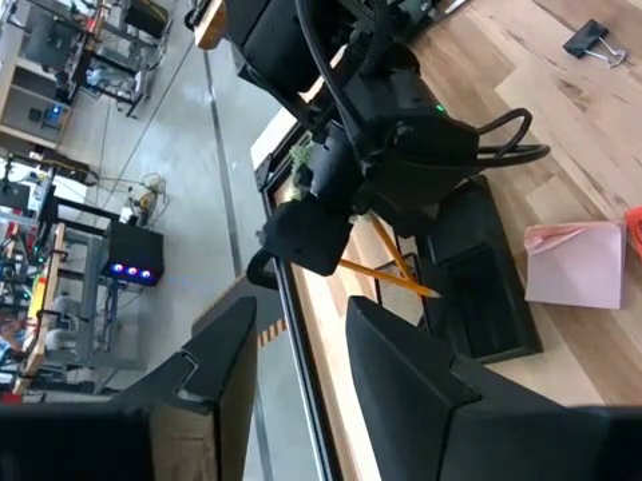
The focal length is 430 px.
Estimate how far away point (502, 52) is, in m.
0.525
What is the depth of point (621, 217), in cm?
38.0
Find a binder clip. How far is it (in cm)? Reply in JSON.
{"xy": [593, 32], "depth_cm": 43.2}
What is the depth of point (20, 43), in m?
4.997
